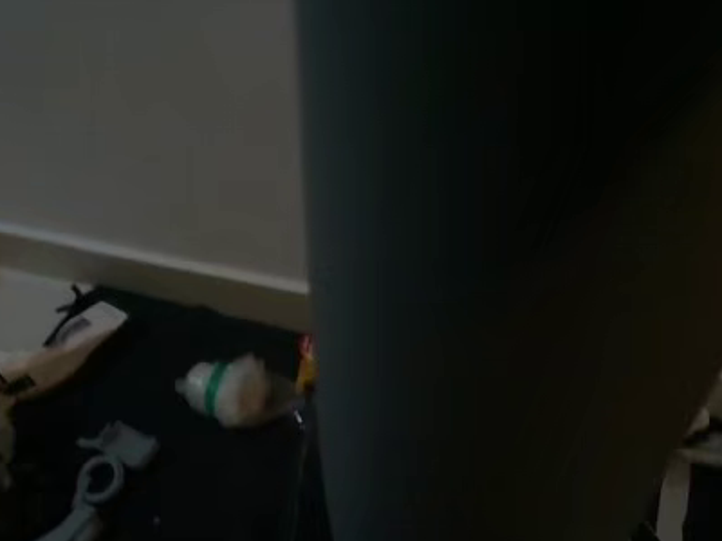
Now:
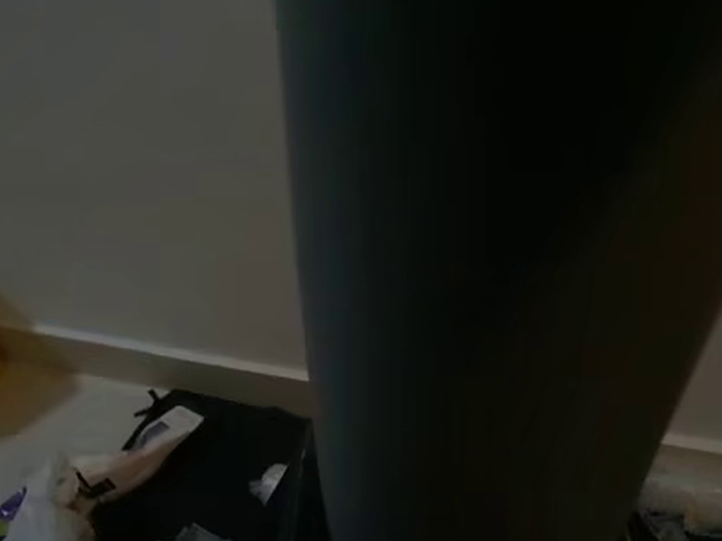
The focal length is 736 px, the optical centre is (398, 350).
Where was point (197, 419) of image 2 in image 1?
[121, 316]
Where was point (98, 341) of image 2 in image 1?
[14, 233]
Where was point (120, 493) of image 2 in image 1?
[40, 390]
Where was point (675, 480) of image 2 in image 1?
hidden
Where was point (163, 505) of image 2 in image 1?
[85, 403]
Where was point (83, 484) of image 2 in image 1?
[1, 380]
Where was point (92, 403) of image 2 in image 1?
[10, 297]
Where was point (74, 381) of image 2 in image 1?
out of view
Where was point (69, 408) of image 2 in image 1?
out of view
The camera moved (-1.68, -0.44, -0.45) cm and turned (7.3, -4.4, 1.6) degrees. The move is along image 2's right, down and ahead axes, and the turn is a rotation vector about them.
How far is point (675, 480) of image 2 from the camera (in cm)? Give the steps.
Match in image 1: hidden, so can't triangulate
Depth by eye ≈ 74.6 cm
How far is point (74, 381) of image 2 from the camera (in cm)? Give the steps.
Match in image 1: out of view, so can't triangulate
Depth by eye ≈ 103.3 cm
